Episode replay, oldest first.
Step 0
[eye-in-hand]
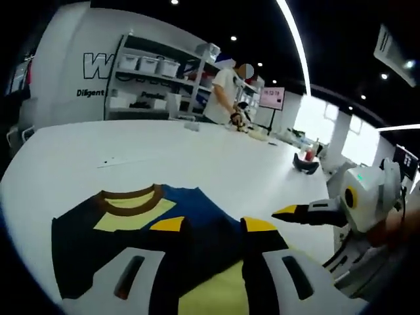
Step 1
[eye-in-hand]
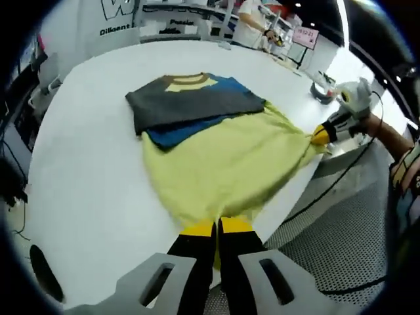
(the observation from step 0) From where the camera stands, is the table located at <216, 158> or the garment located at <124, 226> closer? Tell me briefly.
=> The garment, by the look of it.
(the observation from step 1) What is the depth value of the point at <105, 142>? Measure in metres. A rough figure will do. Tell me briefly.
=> Roughly 0.2 m from the viewpoint.
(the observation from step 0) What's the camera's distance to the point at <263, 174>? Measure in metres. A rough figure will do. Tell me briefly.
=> 0.5 m, roughly.
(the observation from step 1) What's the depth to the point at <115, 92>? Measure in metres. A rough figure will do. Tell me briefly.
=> 0.3 m or so.
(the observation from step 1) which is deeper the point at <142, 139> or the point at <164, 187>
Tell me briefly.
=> Farther: the point at <142, 139>
